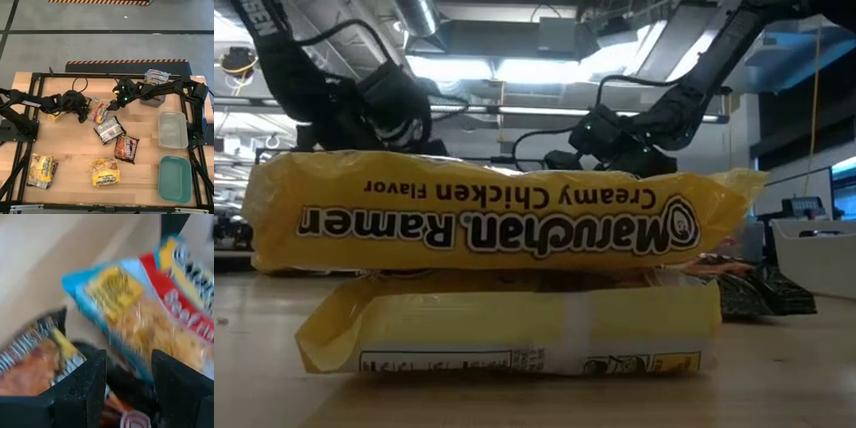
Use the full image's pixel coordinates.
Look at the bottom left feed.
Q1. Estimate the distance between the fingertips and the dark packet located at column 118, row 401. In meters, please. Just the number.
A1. 0.028

